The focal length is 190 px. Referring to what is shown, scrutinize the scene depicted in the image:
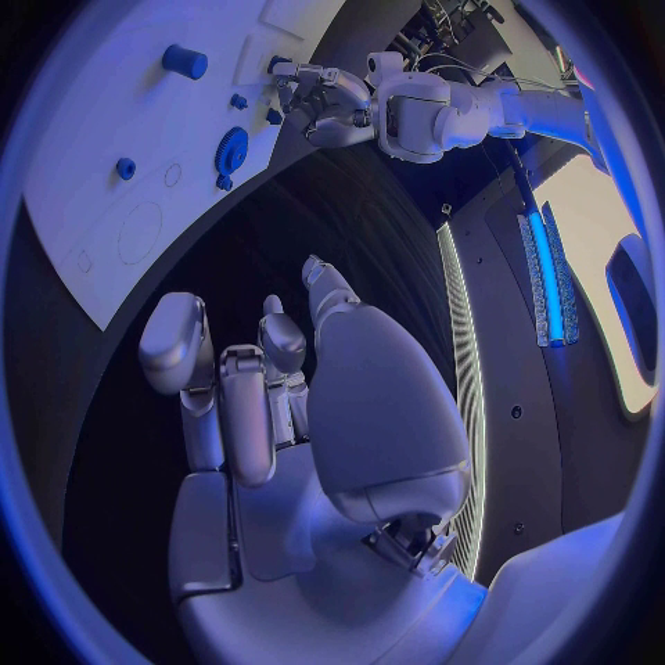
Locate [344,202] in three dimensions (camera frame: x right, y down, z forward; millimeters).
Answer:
(113, -678, 1105)

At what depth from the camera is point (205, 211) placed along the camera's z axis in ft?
0.777

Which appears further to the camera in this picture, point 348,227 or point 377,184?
point 377,184

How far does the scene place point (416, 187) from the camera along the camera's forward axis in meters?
2.211

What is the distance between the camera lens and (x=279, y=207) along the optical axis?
2.383 feet

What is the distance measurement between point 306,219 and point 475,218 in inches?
93.19

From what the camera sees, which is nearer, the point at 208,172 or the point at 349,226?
the point at 208,172

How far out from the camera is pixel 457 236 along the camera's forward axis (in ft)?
6.430

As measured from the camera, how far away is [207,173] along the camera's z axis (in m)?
0.186

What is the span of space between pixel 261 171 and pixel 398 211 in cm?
181.0

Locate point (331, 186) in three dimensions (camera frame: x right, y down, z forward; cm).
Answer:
(3.2, -77.8, 109.6)

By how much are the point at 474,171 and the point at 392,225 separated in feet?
6.595

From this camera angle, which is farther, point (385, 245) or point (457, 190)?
point (457, 190)

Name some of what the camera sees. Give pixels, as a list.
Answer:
- board (97, 166)

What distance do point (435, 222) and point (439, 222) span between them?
66 millimetres

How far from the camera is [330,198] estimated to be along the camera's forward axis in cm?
102.0

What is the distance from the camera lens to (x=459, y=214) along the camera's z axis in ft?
6.978

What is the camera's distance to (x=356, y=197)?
1.246 metres
